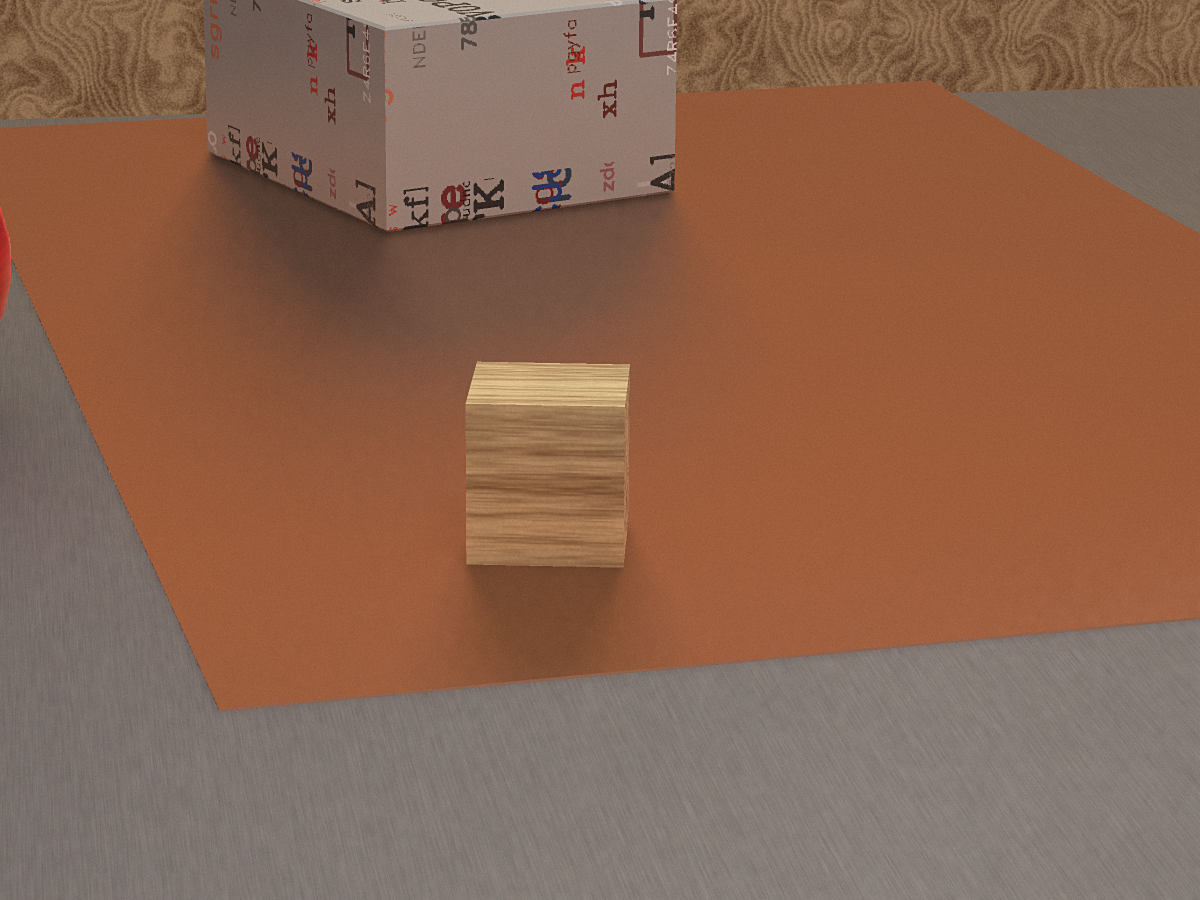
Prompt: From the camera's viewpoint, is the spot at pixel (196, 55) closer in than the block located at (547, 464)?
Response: No.

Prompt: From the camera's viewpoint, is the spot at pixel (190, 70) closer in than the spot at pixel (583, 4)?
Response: No.

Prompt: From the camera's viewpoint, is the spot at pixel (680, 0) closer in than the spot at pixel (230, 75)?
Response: No.

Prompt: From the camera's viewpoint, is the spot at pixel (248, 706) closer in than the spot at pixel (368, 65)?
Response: Yes.

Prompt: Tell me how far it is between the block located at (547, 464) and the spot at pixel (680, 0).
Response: ~60.2 cm.

